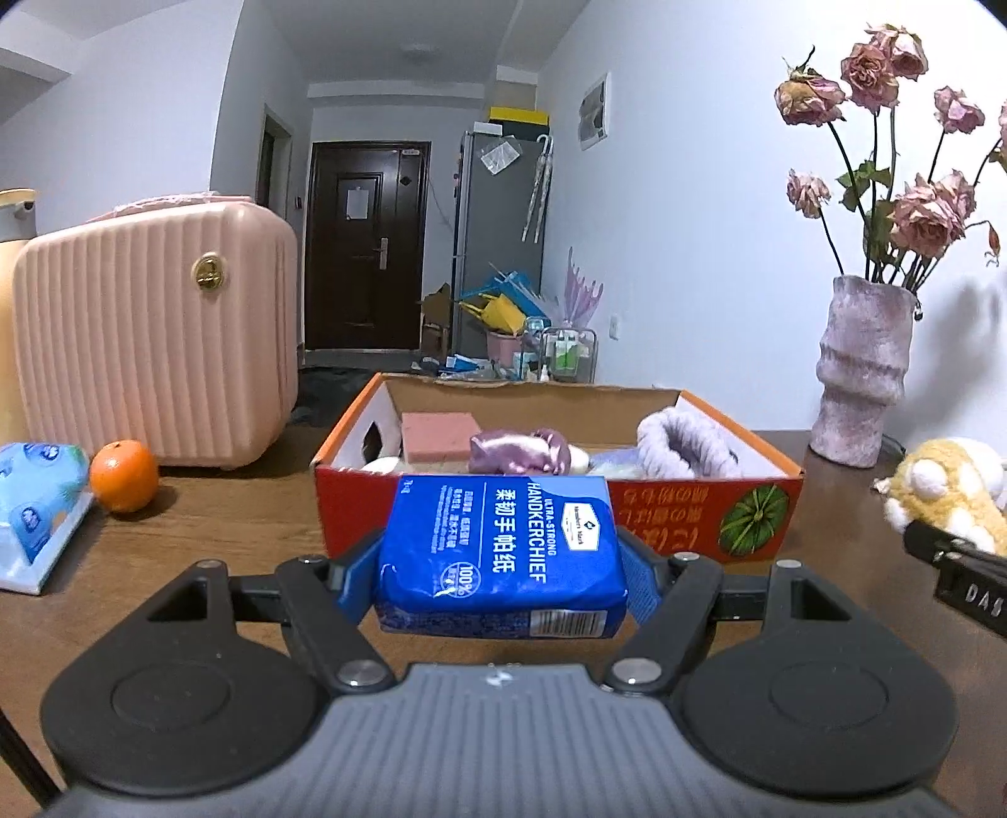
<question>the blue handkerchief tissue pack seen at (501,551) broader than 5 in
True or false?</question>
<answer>false</answer>
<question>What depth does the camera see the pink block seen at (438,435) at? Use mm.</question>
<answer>420</answer>
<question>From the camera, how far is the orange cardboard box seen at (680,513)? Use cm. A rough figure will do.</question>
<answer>28</answer>
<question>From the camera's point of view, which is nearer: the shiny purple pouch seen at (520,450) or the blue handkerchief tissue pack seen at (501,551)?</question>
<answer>blue handkerchief tissue pack</answer>
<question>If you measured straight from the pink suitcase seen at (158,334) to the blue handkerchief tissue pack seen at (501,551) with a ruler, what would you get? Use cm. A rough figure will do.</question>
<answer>35</answer>
